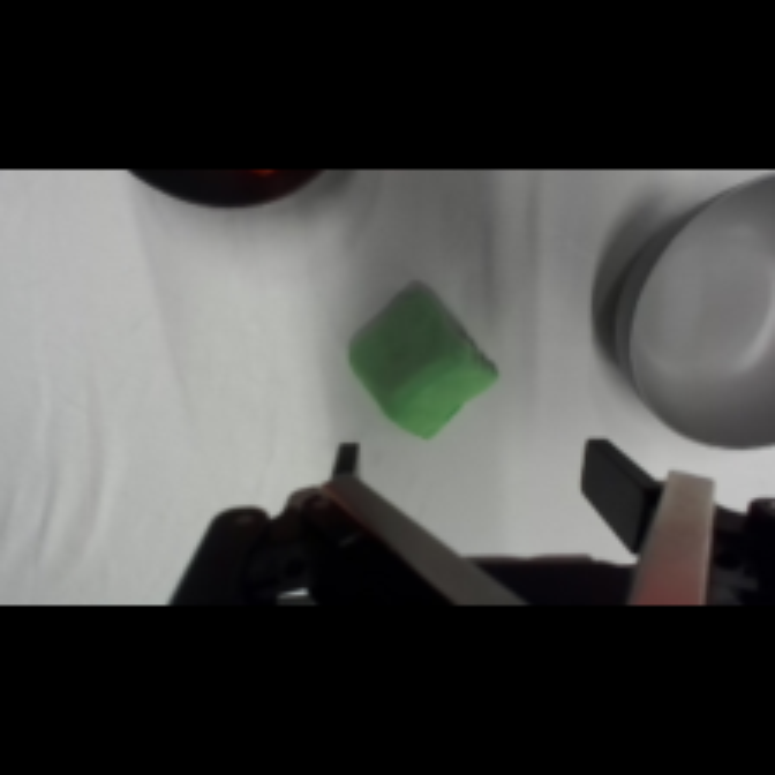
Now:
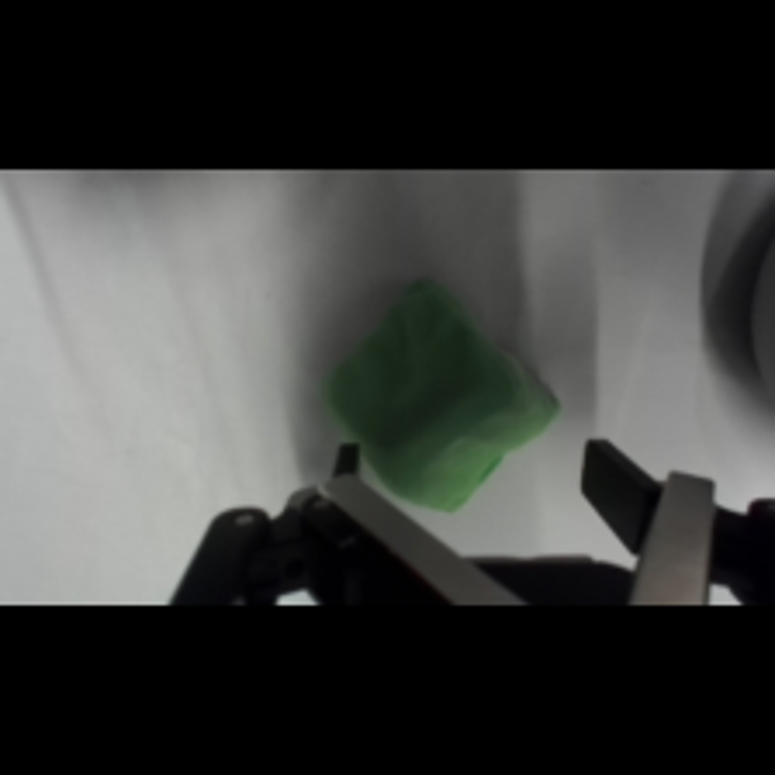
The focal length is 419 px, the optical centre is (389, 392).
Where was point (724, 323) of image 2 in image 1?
[605, 325]
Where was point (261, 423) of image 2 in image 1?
[307, 375]
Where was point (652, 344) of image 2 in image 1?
[559, 336]
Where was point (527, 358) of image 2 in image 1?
[479, 341]
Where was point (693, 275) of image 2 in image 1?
[585, 294]
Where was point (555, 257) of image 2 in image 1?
[497, 279]
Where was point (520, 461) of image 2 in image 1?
[473, 409]
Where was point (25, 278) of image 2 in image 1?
[170, 277]
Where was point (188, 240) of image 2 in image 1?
[271, 258]
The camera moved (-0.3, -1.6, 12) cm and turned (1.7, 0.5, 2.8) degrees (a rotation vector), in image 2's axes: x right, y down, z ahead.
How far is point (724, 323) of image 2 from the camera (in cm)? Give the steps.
Same point in image 1: (605, 325)
Lens distortion: small
Corrected for the turn = (605, 325) rotated by (-1.7, -0.5, -2.8) degrees = (596, 328)
Disparity in x = 596 - 724 = -128 px
Pixels from centre = 596 - 389 = 207 px
Depth = (focal length * move right - pixels from centre * move ahead) / disparity = (419 * (-0.3) - 207 * 12) / (-128) = (-125.7 - 2484) / (-128) = -2609.7 / (-128) = 20.4 cm
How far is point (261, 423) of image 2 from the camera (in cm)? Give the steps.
Same point in image 1: (307, 375)
Lens distortion: small
Corrected for the turn = (307, 375) rotated by (-1.7, -0.5, -2.8) degrees = (303, 392)
Disparity in x = 303 - 261 = 42 px
Pixels from centre = 303 - 389 = -86 px
Depth = (focal length * move right - pixels from centre * move ahead) / disparity = (419 * (-0.3) - (-86) * 12) / 42 = (-125.7 - (-1032)) / 42 = 906.3 / 42 = 21.6 cm
